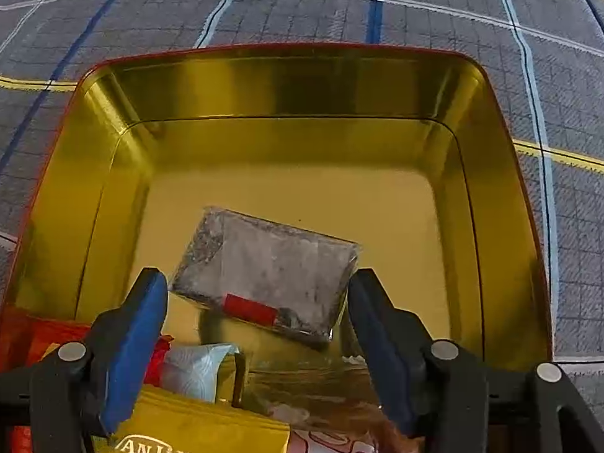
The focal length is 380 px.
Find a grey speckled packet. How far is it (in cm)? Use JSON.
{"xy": [268, 275], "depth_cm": 12.4}
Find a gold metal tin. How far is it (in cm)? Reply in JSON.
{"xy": [296, 79], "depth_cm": 16.1}
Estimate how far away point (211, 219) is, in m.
0.14
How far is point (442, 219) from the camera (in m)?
0.15
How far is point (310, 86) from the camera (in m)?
0.16
